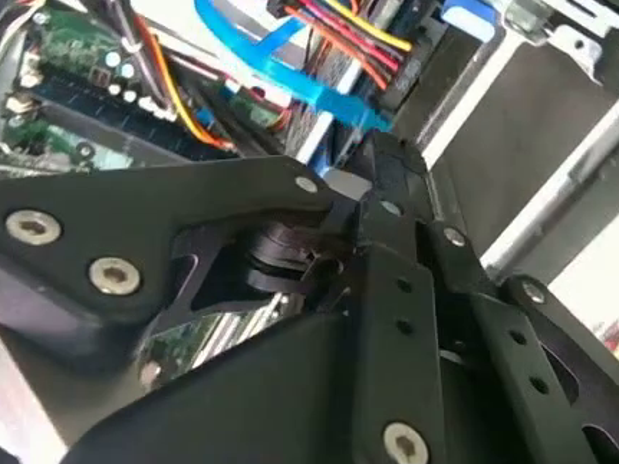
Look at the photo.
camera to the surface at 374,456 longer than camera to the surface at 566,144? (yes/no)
No.

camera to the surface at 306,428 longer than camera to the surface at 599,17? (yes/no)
No.

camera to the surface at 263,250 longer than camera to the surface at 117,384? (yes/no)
Yes.

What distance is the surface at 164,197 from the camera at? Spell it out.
Ninety-four millimetres.

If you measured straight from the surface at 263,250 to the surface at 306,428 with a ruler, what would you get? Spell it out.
Forty-six millimetres.

